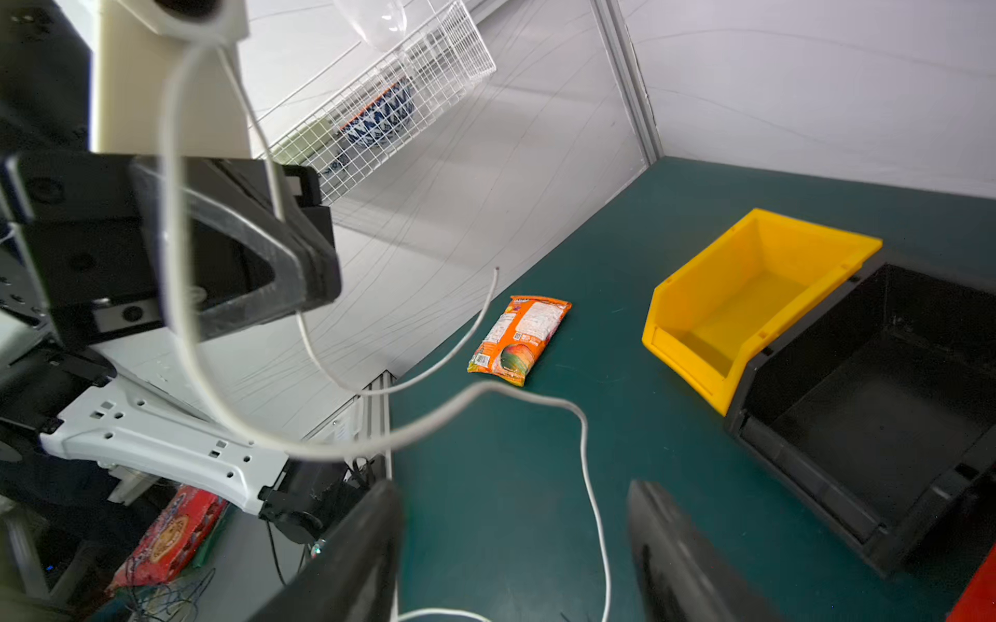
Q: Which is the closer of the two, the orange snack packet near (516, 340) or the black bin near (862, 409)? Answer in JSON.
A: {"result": "black bin"}
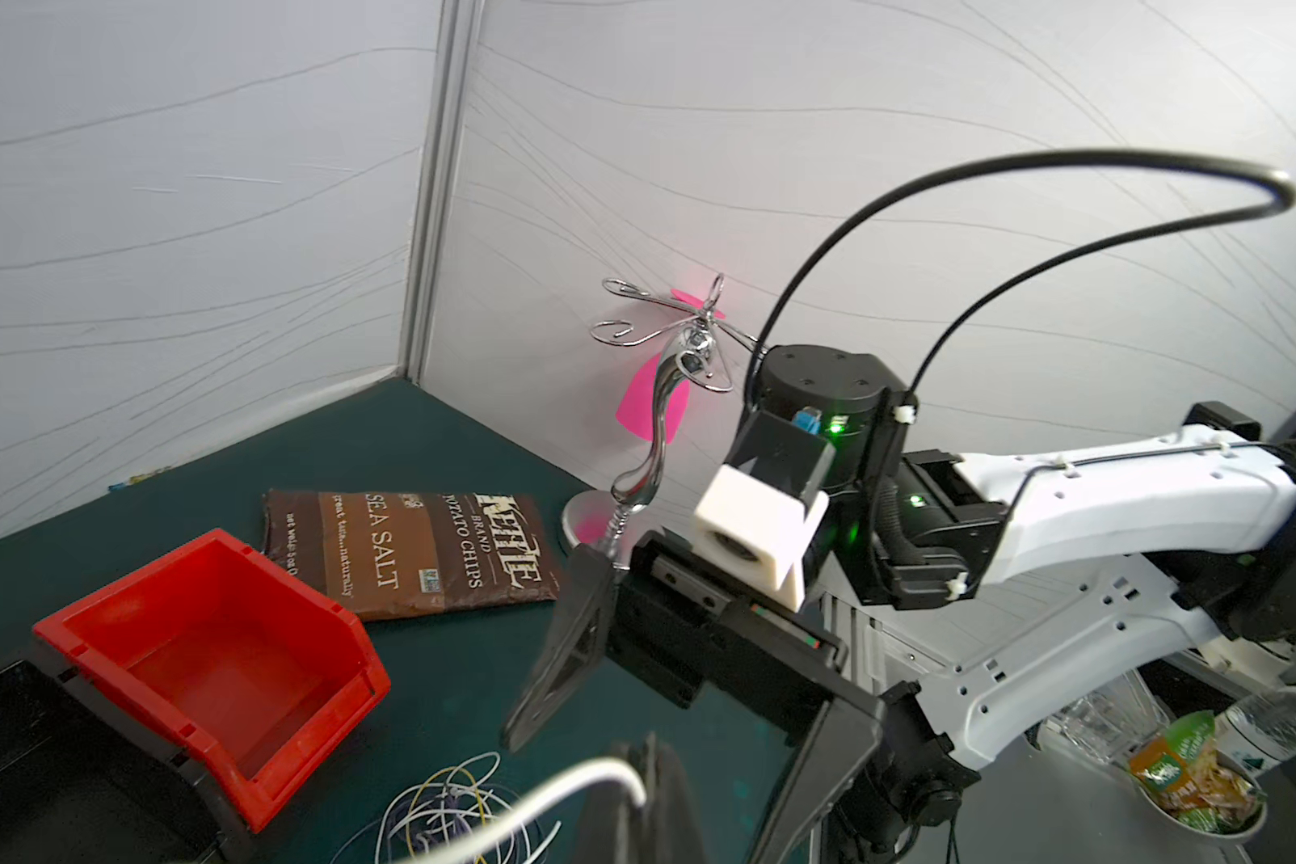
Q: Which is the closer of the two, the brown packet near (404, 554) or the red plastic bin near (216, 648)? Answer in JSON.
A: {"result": "red plastic bin"}
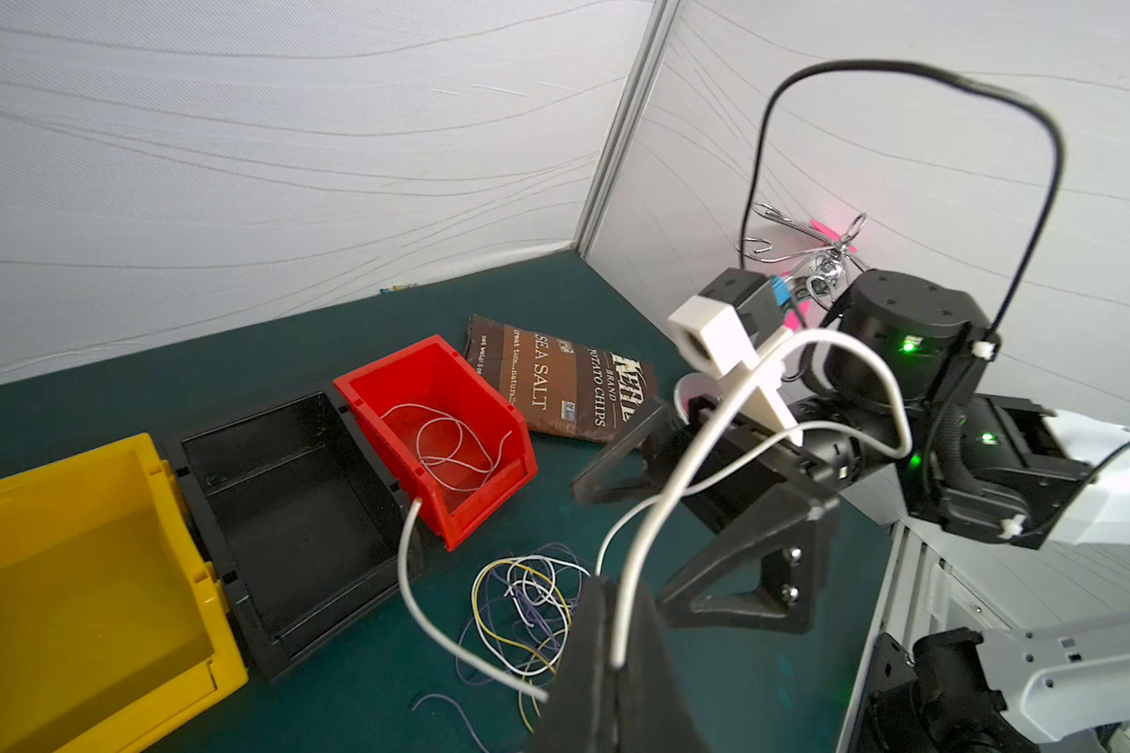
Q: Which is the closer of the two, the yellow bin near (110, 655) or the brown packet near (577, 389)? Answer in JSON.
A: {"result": "yellow bin"}
